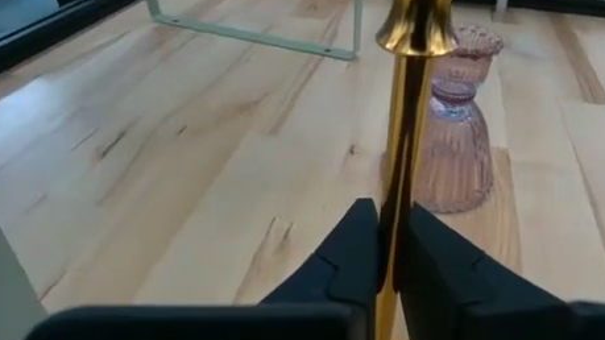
Measured from the camera, the closer of the spot at pixel <233, 302> and the spot at pixel <248, 85> is the spot at pixel <233, 302>.
From where the picture was taken, the spot at pixel <224, 21> is about 46 centimeters away.
The distance from the camera to the spot at pixel <318, 127> is 31 centimeters.
The distance from the camera to the spot at pixel <274, 95> is 34 centimeters.
Along the camera's viewing axis, the spot at pixel <54, 189> is 27 centimeters out.
The spot at pixel <323, 207> is at a depth of 24 centimeters.
